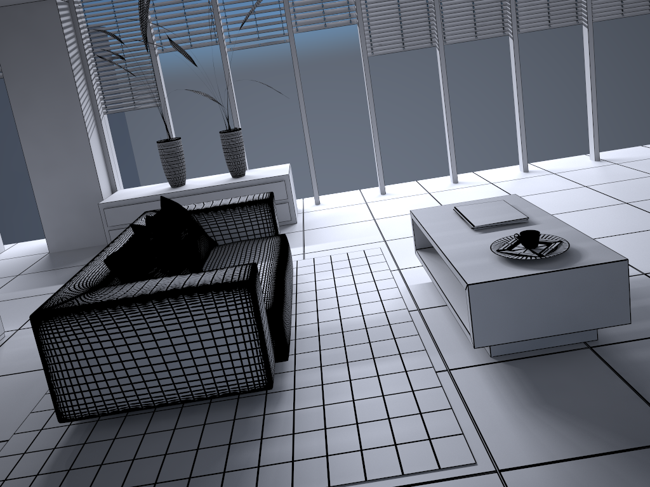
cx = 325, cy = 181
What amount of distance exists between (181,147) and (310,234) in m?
1.47

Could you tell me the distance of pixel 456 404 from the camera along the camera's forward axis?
211cm

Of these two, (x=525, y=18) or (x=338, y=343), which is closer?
(x=338, y=343)

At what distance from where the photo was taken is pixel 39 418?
8.04 feet

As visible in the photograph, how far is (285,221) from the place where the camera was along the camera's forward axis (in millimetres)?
4948

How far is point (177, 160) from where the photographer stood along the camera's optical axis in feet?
16.4

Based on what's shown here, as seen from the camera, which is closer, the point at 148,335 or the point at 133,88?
the point at 148,335

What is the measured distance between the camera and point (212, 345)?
222 cm

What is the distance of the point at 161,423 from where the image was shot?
2.27m

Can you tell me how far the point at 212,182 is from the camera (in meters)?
5.01

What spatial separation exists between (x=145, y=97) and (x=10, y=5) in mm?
1327

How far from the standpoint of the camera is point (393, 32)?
5363 millimetres

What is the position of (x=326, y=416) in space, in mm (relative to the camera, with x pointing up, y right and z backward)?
(-906, 6, -2155)

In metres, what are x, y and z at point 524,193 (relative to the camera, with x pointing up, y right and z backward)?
(-0.10, 1.72, -4.81)

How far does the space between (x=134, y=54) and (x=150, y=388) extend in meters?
3.82

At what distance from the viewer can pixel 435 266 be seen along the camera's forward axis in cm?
310

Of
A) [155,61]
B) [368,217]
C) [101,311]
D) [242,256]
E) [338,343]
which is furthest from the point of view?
[155,61]

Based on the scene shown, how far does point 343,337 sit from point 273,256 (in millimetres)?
665

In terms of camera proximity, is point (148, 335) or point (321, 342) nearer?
point (148, 335)

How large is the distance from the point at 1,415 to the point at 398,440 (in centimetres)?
182

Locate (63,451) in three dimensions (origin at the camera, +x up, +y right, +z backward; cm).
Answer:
(-106, -102, -218)

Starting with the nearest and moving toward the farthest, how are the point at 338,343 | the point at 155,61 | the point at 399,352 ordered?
the point at 399,352
the point at 338,343
the point at 155,61

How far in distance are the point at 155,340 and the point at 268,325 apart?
486 mm
